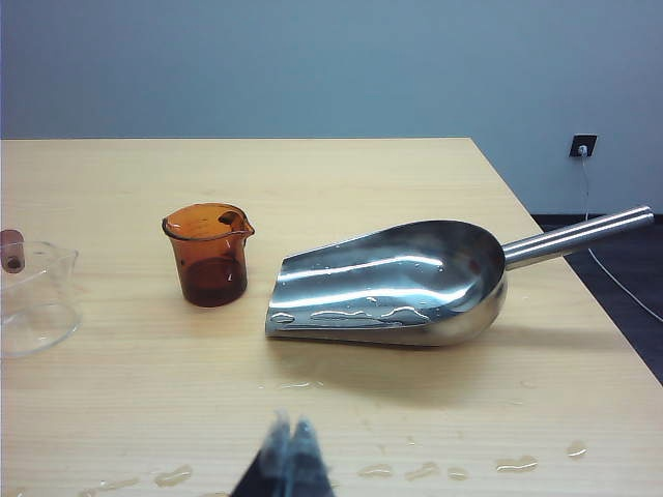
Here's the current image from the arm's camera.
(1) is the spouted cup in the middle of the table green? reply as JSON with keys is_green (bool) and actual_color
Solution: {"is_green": false, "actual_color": "amber brown"}
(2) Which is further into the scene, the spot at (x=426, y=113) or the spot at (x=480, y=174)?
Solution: the spot at (x=426, y=113)
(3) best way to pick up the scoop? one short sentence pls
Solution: Grip it by the cylindrical handle sticking out to the right.
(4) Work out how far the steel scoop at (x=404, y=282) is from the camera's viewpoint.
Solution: roughly 0.35 meters
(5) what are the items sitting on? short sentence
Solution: They're on a light wood-look tabletop with some small wet spots near the front.
